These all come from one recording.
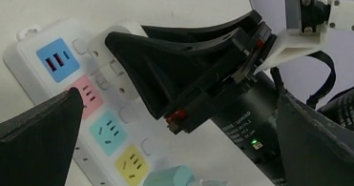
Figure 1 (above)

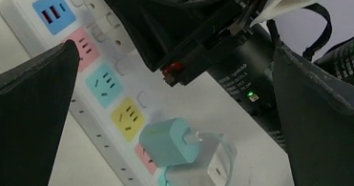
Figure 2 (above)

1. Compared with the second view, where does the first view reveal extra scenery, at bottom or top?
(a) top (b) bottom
a
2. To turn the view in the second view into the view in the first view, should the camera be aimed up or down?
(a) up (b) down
a
